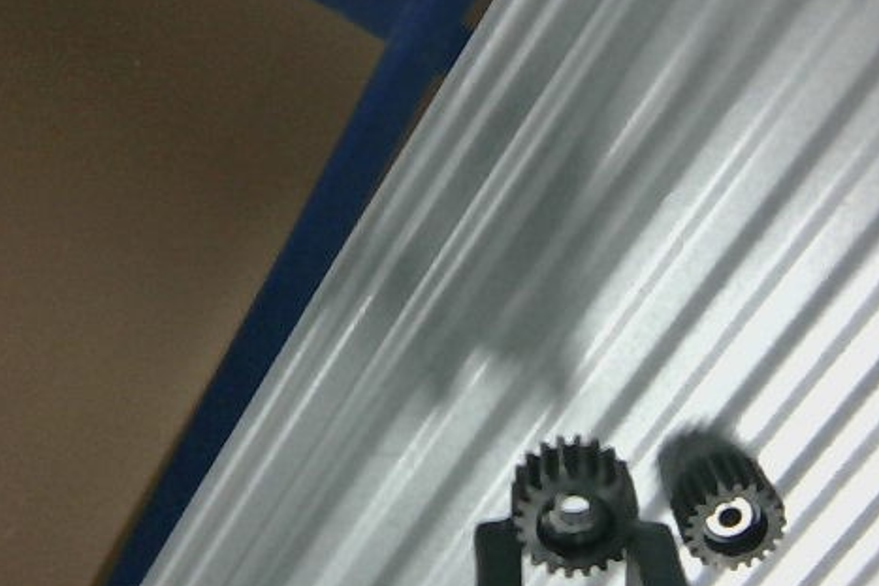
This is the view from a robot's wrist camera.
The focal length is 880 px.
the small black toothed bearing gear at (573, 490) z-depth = 156 mm
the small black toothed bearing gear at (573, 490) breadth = 22 mm
